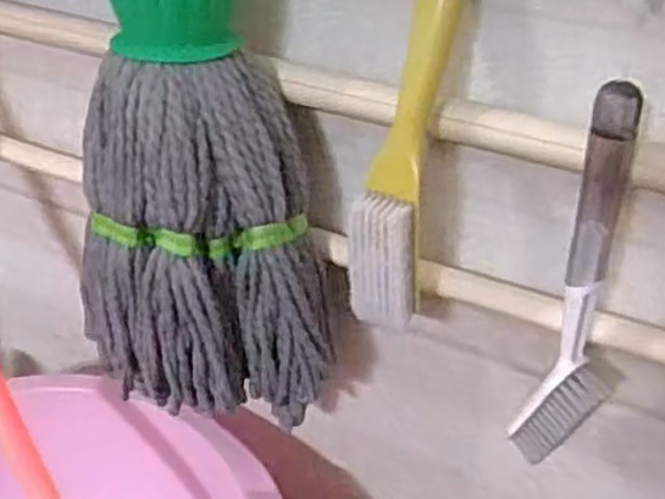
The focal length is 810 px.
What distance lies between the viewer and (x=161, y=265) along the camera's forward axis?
0.501 m

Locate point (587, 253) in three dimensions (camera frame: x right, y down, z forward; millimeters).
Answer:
(138, 2, 434)

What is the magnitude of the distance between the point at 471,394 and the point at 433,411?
3.9 cm

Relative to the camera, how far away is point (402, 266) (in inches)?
18.30

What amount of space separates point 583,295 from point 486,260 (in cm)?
9.9

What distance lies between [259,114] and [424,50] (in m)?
0.104

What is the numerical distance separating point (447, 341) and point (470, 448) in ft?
0.313

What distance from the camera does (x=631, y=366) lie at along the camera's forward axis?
20.44 inches

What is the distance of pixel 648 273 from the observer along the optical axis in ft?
1.591

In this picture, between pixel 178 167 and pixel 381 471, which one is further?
pixel 381 471

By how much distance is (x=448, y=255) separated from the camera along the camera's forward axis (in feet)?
1.791

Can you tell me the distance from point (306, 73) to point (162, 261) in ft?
0.481

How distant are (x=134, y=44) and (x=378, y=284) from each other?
19.3 cm

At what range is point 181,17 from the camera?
43.6 centimetres

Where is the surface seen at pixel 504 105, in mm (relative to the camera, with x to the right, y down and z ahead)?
(101, -84, 469)

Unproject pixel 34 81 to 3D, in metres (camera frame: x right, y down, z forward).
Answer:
(-0.245, -0.139, 0.671)

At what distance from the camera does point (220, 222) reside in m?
0.498

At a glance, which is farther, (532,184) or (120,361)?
(120,361)

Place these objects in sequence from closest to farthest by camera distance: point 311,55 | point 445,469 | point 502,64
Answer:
point 502,64
point 311,55
point 445,469

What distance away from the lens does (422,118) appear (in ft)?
1.447

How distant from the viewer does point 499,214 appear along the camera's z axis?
50.9cm

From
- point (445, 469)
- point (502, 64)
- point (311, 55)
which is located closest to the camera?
point (502, 64)
